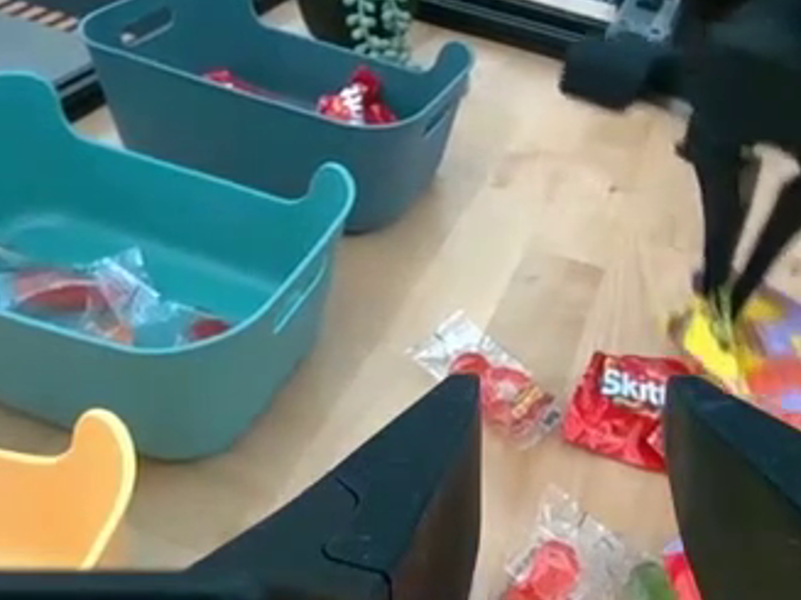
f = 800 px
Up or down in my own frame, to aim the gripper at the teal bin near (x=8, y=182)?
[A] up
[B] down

B

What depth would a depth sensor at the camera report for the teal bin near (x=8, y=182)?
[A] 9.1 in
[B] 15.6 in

B

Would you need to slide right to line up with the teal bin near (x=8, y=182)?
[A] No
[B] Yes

A

